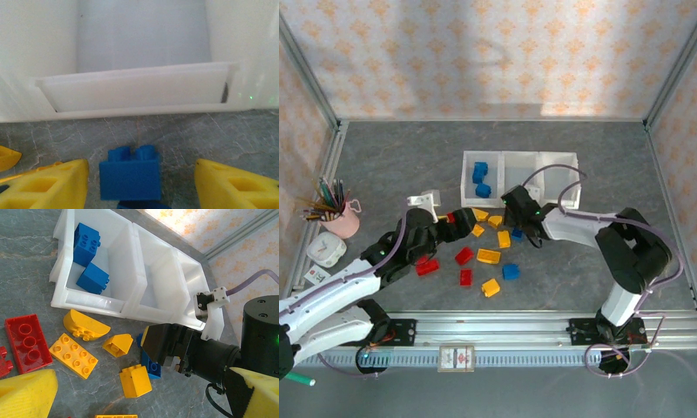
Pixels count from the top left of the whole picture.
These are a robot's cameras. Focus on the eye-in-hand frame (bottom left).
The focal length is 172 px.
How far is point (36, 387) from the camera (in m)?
0.080
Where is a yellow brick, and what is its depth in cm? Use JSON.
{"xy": [135, 381], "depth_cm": 25.2}
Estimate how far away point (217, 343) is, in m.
0.226
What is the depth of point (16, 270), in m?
0.235
